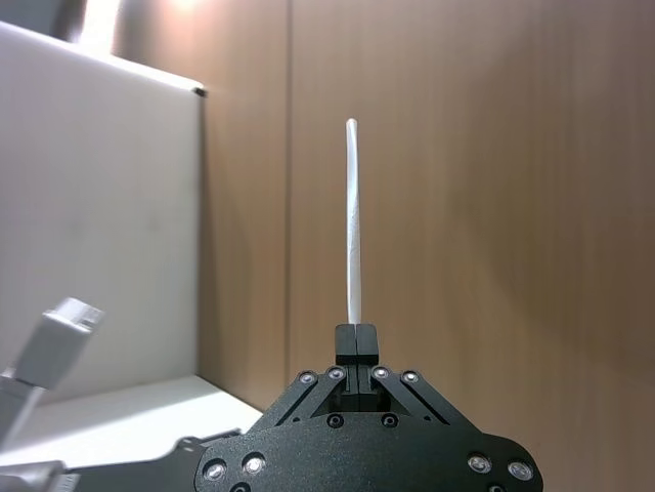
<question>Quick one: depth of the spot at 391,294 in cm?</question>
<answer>Roughly 47.2 centimeters</answer>
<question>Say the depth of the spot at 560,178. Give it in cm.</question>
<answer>Roughly 33.5 centimeters</answer>
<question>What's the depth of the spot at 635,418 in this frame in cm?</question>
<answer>Roughly 30.8 centimeters</answer>
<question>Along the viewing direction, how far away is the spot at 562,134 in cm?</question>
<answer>Roughly 33.1 centimeters</answer>
